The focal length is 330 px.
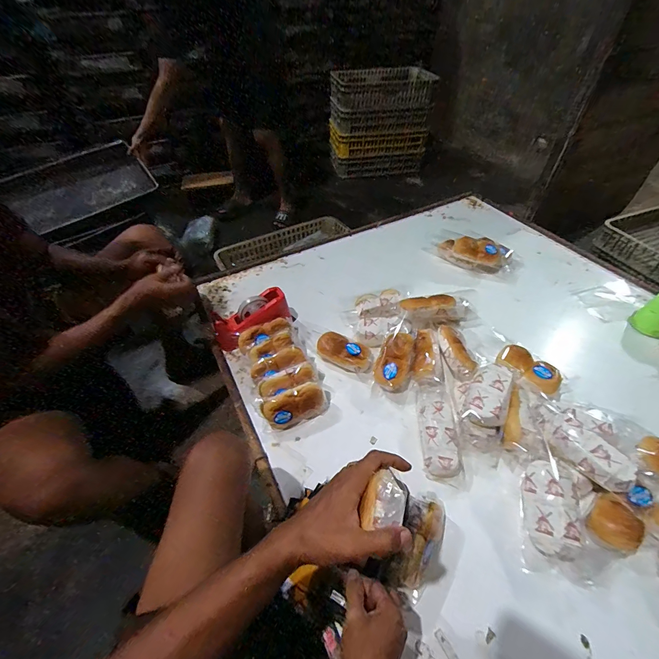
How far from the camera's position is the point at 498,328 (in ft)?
2.845

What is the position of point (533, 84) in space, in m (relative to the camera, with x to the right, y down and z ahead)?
(1.173, -1.404, 1.867)

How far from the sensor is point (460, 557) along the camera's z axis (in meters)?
0.545

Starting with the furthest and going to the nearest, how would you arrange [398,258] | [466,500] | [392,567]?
[398,258] → [466,500] → [392,567]

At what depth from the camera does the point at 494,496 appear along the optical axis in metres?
0.600

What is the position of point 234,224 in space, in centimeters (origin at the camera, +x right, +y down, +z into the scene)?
(-55.4, -61.3, 189.0)

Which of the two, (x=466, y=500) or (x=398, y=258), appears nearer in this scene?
(x=466, y=500)

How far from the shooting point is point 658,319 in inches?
31.95

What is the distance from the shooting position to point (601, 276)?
1020 mm

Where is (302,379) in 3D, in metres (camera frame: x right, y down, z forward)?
(-0.059, 0.111, 0.725)

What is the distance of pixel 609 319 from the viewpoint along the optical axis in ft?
2.926

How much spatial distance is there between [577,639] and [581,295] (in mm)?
830

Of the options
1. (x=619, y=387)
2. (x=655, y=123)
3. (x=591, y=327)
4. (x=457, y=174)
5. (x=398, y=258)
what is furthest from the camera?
(x=457, y=174)

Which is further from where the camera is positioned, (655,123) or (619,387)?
(655,123)

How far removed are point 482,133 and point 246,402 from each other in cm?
234.0

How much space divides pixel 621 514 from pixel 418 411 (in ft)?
1.169

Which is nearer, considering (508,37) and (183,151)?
(183,151)

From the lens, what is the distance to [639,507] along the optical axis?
524 mm

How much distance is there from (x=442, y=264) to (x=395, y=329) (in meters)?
0.423

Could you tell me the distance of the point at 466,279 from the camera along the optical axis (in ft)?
3.358

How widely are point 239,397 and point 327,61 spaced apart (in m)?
2.205

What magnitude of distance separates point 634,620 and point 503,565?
17.2 cm

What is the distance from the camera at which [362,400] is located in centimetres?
73.1
